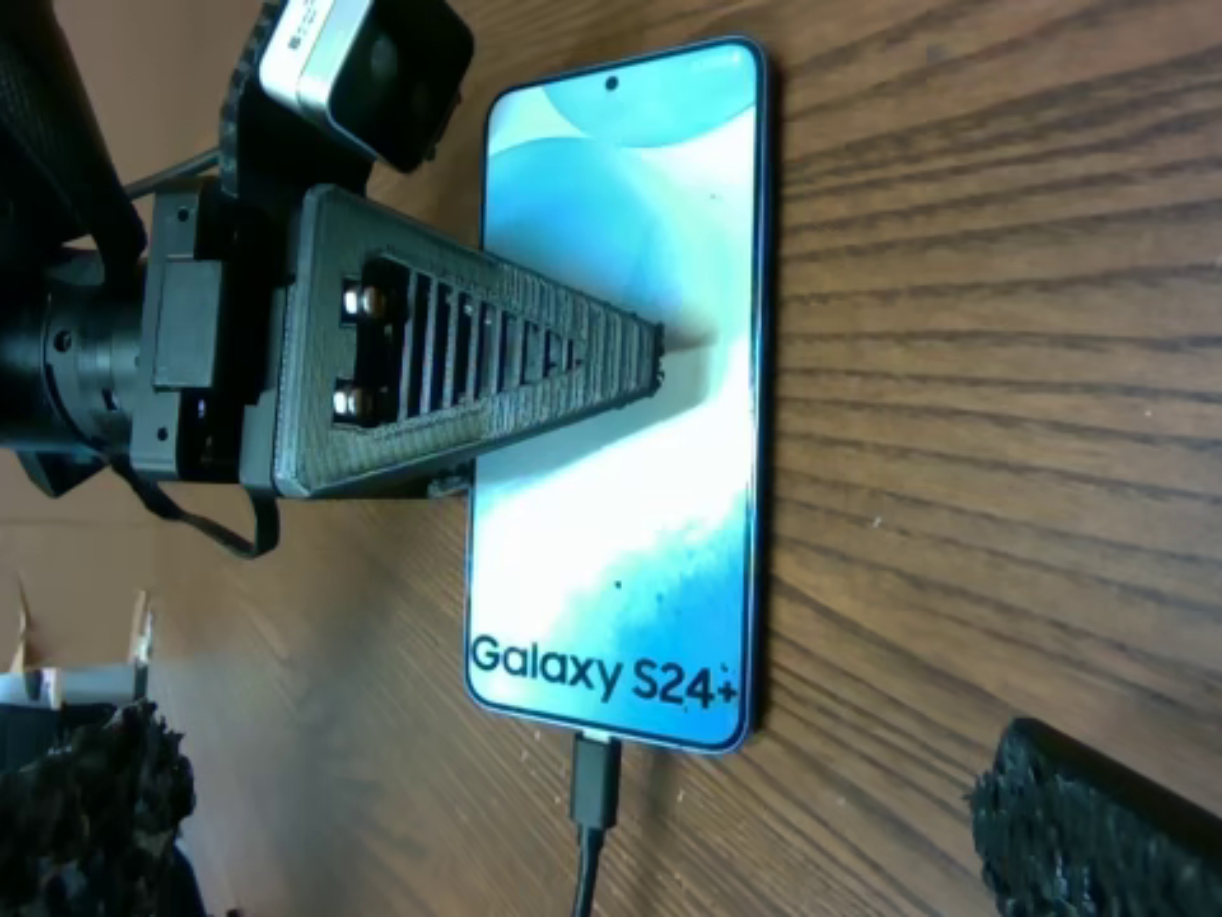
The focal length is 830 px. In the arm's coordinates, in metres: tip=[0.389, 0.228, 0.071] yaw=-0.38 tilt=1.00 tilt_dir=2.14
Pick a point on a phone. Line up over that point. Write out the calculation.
Phone: pixel (627, 161)
Spot straight below the gripper: (956, 681)
Gap right in the image ≈ -0.071 m
Gap up in the image ≈ 0.115 m
Image right, in the arm's axes = (cos(yaw), sin(yaw)) = (cos(-0.38), sin(-0.38)) = (0.929, -0.371)
Image up, in the arm's axes = (-sin(yaw), cos(yaw)) = (0.371, 0.929)
Move = gap right · image right + gap up · image up = -0.071 · (0.929, -0.371) + 0.115 · (0.371, 0.929) = (-0.023, 0.133) m
Target = tip + move = (0.389, 0.228) + (-0.023, 0.133) = (0.366, 0.361) m
Length of the move = √((-0.023)² + 0.133²) = 0.135 m
Lined up before the move (within 0.02 m)? 0.135 ≥ 0.02, so no
